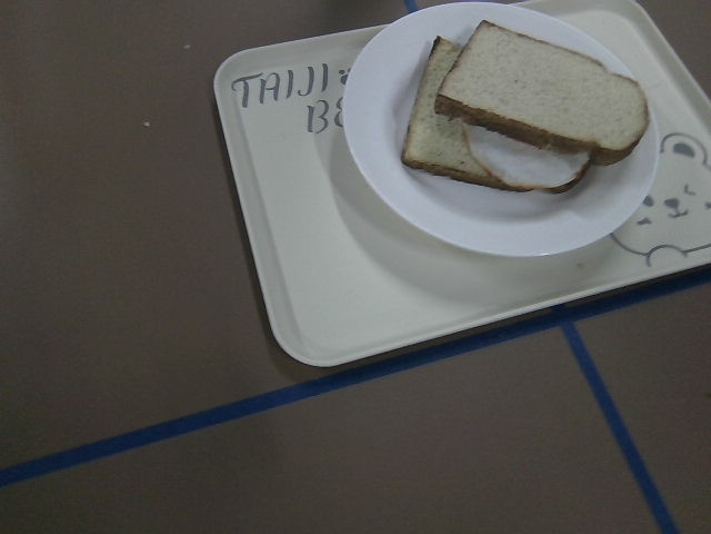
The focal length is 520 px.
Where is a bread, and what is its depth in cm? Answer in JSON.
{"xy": [519, 86], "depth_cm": 35.8}
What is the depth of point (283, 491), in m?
0.303
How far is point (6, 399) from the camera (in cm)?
31.9
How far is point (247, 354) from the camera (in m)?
0.334
